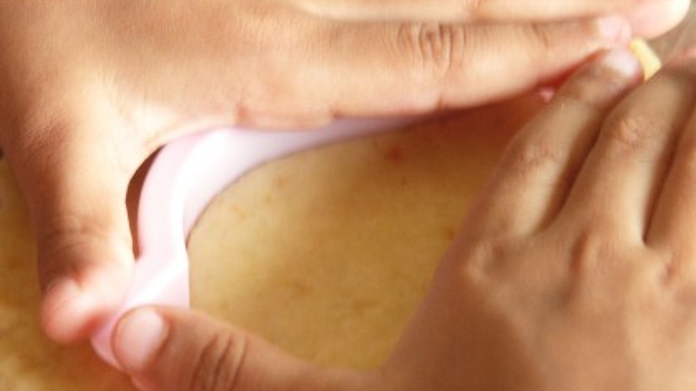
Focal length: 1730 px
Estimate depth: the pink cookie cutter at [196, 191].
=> 31.4 centimeters
